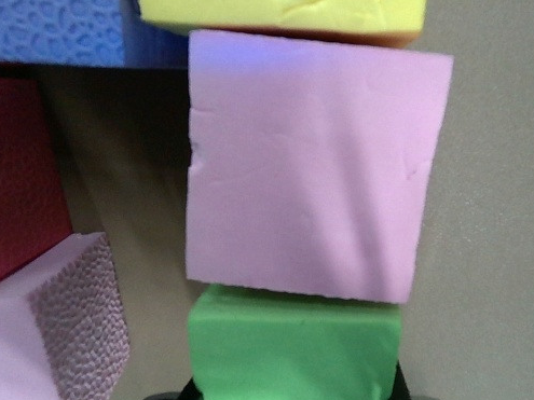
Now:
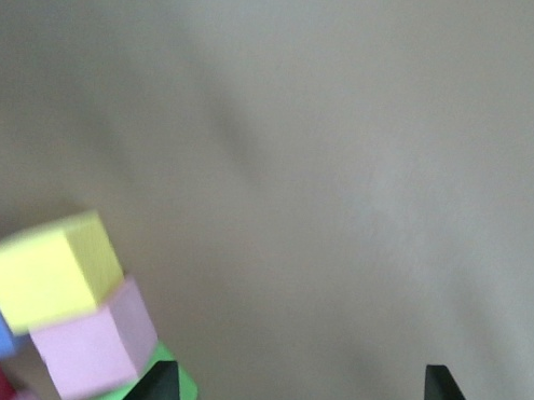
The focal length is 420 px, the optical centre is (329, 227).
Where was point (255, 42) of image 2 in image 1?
out of view
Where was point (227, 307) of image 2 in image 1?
out of view
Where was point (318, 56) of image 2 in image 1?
out of view
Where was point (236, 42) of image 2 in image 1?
out of view
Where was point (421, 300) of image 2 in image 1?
out of view
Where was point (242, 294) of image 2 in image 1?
out of view
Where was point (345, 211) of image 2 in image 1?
out of view
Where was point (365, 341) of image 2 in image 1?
out of view
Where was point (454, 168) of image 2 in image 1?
out of view
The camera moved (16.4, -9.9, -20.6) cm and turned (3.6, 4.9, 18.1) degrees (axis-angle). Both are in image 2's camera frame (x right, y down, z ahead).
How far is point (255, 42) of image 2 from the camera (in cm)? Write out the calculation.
Same point in image 1: out of view, so can't triangulate
Depth ≈ 31.9 cm
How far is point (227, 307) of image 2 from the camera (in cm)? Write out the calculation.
Same point in image 1: out of view, so can't triangulate
Depth ≈ 37.1 cm
